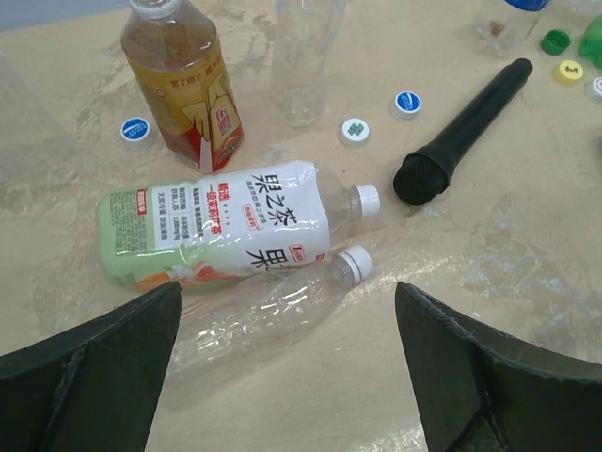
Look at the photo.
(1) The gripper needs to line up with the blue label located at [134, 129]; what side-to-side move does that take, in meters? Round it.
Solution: 0.16 m to the left
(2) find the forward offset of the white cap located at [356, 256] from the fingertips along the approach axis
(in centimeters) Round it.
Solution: roughly 11 cm
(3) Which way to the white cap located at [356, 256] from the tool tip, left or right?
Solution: right
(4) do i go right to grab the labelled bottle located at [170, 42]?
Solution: no
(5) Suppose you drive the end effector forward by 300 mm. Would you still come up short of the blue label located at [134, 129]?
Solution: no
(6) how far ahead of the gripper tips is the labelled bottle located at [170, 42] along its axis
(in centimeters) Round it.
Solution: roughly 17 cm
